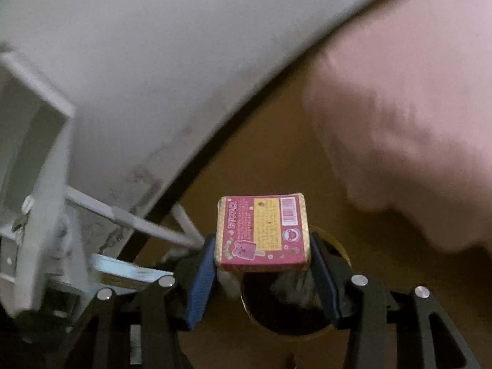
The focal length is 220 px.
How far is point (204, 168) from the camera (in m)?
0.970
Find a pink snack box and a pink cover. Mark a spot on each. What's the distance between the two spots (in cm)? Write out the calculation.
Pink snack box: at (263, 233), depth: about 11.5 cm
Pink cover: at (425, 100), depth: about 25.2 cm
Difference across the image: about 30.9 cm
Depth difference = 25.2 - 11.5 = 13.7 cm
Distance = sqrt(difference across the image^2 + depth difference^2) = sqrt(30.9^2 + 13.7^2) = 33.8 cm
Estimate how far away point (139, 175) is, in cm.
78.3
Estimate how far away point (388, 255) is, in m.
0.529
